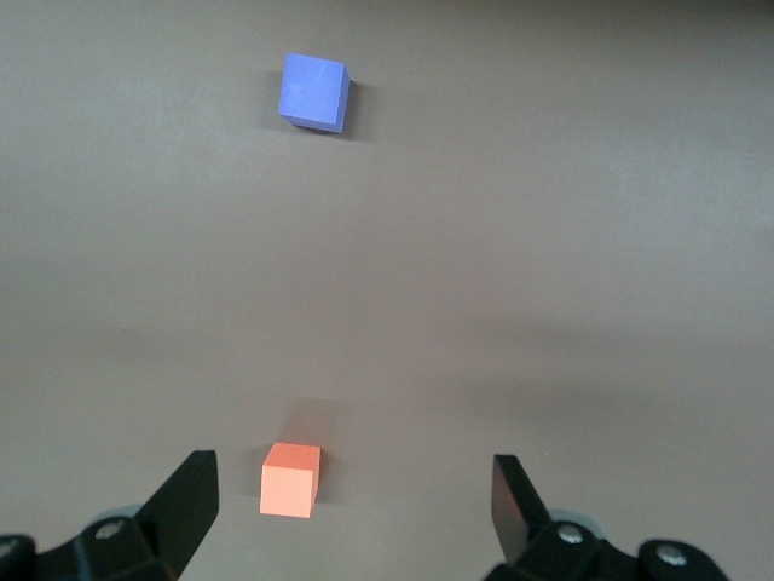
The orange block @ <289, 478> is approximately three inches in width.
The distance from the camera to the purple block @ <316, 92> comes out to nineteen inches.
A straight line from the purple block @ <316, 92> to the orange block @ <289, 478> would be seventeen inches long.
Relative to the camera, the orange block @ <289, 478> sits at a depth of twenty-two inches.
